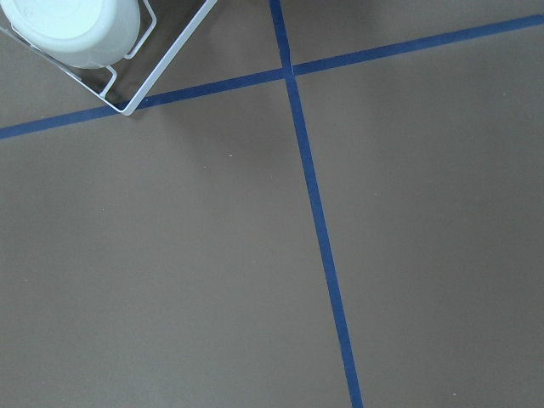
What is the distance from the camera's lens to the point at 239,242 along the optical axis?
0.361 meters

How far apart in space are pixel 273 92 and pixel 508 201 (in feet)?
0.772

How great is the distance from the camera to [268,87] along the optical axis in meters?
0.359

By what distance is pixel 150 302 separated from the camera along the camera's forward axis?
1.192 ft

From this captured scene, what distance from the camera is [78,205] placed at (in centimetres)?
36.3

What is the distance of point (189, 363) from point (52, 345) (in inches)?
5.08

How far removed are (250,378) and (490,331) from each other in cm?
22.4

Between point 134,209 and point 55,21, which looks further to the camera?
point 134,209

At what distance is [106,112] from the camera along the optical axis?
361 mm

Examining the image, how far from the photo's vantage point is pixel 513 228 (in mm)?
358

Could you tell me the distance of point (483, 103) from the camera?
35.7 cm

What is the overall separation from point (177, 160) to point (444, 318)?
0.283 meters

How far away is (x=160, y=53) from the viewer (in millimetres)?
358

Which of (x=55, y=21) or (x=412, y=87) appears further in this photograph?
(x=412, y=87)

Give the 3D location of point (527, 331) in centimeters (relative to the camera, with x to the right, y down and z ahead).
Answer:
(23.3, 11.4, 35.9)

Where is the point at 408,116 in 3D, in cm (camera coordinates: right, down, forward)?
(12.3, -8.2, 35.8)

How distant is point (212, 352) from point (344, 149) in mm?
222

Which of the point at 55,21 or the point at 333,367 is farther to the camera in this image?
the point at 333,367

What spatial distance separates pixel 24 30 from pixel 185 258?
0.217 metres

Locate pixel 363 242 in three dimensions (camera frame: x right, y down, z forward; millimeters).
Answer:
(83, 33, 360)

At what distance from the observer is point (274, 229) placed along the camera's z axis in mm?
361
